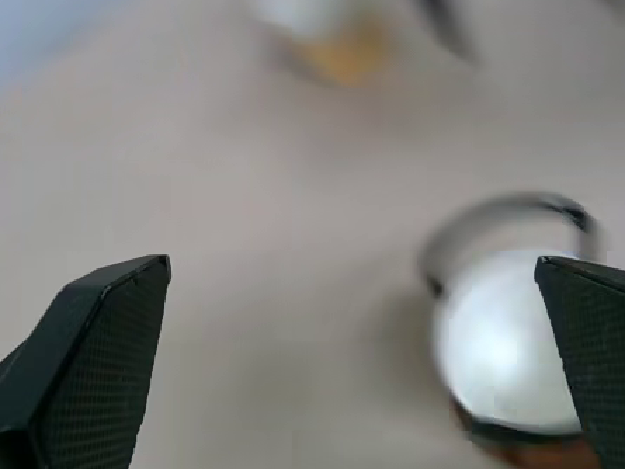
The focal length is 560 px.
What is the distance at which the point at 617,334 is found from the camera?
79 mm

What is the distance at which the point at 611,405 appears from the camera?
0.080 metres

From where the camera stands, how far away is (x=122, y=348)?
0.078 metres

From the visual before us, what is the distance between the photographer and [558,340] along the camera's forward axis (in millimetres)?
98

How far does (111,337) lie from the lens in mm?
73

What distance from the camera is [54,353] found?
0.208 ft

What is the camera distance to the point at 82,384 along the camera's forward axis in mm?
65

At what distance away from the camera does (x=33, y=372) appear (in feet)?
0.201
